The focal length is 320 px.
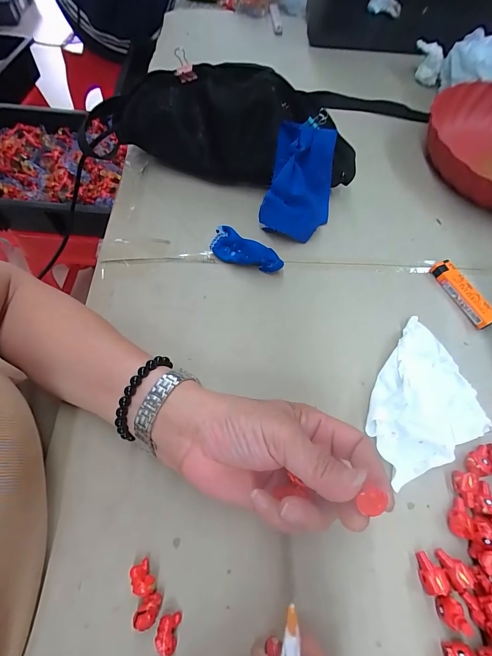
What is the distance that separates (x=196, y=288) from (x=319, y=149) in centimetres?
20.6

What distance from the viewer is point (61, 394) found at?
0.847ft

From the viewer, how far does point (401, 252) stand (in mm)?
356

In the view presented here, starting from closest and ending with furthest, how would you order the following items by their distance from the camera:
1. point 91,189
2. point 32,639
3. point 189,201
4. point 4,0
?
point 32,639 → point 189,201 → point 91,189 → point 4,0

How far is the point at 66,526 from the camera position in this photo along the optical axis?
0.23m

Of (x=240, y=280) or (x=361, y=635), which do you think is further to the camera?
(x=240, y=280)

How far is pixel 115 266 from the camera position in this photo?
34.5 centimetres

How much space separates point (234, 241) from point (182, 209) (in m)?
0.09

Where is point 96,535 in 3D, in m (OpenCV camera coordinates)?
(-0.109, 0.152, 0.231)

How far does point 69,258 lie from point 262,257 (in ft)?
1.89

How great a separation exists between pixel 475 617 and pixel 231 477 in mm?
195

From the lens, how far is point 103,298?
333mm

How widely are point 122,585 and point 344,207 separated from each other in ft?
1.42

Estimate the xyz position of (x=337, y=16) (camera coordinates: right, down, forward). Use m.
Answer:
(0.173, -0.588, 0.597)

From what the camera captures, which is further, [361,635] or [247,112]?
[247,112]

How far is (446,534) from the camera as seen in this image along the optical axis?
24.3 cm

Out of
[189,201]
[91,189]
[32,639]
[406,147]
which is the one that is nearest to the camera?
[32,639]

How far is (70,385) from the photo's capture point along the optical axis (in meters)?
0.25

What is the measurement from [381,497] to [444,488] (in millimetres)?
127

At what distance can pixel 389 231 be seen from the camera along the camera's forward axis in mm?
369

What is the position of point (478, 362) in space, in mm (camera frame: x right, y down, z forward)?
(227, 34, 309)

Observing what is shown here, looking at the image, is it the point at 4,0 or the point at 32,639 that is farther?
the point at 4,0

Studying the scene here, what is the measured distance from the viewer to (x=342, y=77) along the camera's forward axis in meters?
0.62
